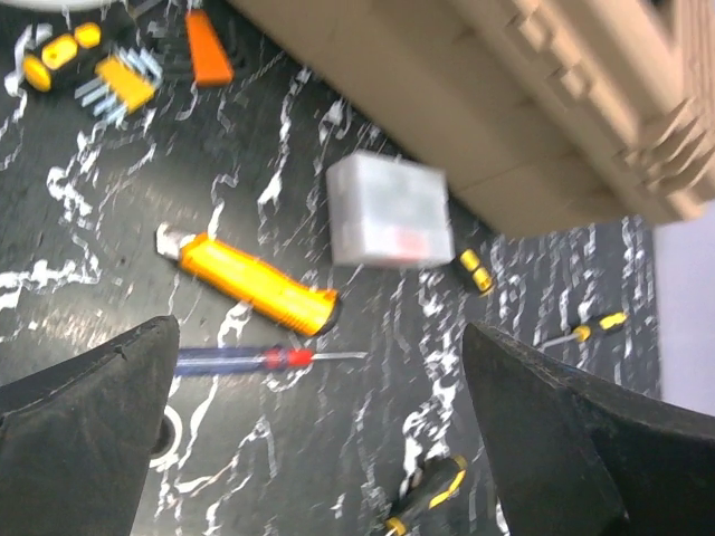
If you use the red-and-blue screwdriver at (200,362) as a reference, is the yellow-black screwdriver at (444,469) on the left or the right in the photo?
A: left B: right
B
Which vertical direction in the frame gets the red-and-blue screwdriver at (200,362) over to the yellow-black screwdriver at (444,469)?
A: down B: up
A
